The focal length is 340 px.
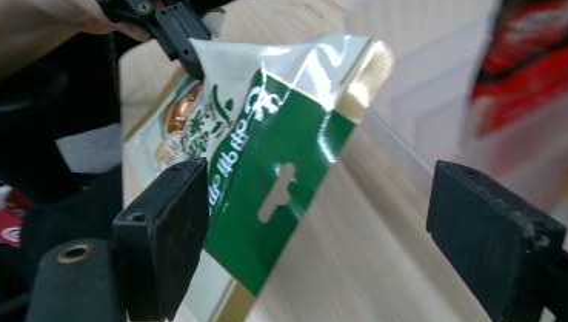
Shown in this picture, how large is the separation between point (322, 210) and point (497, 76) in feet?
0.431

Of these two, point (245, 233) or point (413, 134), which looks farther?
point (413, 134)

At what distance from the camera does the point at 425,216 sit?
0.208 metres

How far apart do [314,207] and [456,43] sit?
0.173 metres

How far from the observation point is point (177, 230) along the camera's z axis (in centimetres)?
7.8

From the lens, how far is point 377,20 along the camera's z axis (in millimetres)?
228

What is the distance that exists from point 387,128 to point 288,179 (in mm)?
91

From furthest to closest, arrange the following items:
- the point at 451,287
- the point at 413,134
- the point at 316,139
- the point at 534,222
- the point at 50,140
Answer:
the point at 50,140, the point at 413,134, the point at 451,287, the point at 316,139, the point at 534,222

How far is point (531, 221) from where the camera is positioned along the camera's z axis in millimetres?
64

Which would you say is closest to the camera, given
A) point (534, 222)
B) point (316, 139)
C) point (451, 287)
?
point (534, 222)

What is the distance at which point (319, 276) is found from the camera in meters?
0.203

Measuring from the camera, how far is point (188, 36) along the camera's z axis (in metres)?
0.186

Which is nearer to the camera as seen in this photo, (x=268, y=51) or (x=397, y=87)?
(x=268, y=51)

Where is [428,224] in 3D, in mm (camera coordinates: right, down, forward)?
(43, 19, 99)

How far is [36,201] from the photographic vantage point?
1.294 ft

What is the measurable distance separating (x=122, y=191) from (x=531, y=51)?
35.0 cm

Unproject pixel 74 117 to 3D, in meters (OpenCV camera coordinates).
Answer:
(-0.788, -0.162, 1.253)

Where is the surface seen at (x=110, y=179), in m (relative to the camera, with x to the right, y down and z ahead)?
(-0.188, 0.020, 0.361)

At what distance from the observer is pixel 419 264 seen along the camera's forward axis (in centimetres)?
19.1

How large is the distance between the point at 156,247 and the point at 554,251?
7.6cm

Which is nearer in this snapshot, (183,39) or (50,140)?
(183,39)

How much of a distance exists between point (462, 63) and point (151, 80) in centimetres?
34.1

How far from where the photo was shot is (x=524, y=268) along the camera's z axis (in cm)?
6.4
